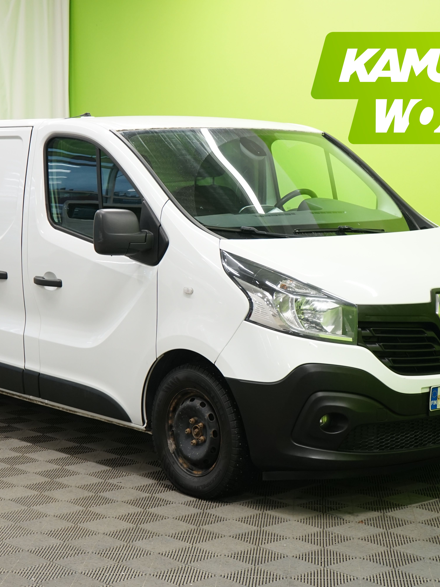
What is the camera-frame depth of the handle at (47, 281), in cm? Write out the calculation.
Edge pixels: (33, 280), (62, 282)
True span across the line of sight: about 16.1 cm
Span in pixels = sqrt((62 - 33)^2 + (282 - 280)^2) = 29 px
Focal length: about 1220 px
Distance from the camera = focal length * true span / span in pixels = 1220 * 16.1 / 29 = 677.3 cm
